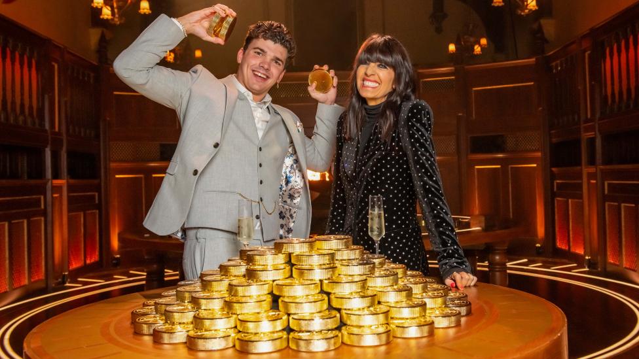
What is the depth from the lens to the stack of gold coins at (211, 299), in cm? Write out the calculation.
Edges: (190, 300), (224, 300)
True span across the view ≈ 7.5 cm
Apparent span = 224 − 190 = 34 px
Focal length ≈ 590 px
Distance from the camera = focal length × true span / apparent span = 590 × 7.5 / 34 = 130.1 cm
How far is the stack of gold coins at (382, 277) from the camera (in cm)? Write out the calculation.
Edges: (366, 280), (398, 276)
True span across the view ≈ 7.5 cm
Apparent span = √((398 − 366)² + (280 − 276)²) = 32 px
Distance from the camera = focal length × true span / apparent span = 590 × 7.5 / 32 = 138.3 cm
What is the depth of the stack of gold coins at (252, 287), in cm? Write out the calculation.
Edges: (227, 287), (272, 287)
True span across the view ≈ 9.6 cm
Apparent span = 272 − 227 = 45 px
Distance from the camera = focal length × true span / apparent span = 590 × 9.6 / 45 = 125.9 cm
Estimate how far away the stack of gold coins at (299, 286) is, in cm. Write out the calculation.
Edges: (272, 288), (321, 285)
True span across the view ≈ 10.4 cm
Apparent span = √((321 − 272)² + (288 − 285)²) = 49 px
Distance from the camera = focal length × true span / apparent span = 590 × 10.4 / 49 = 125.2 cm
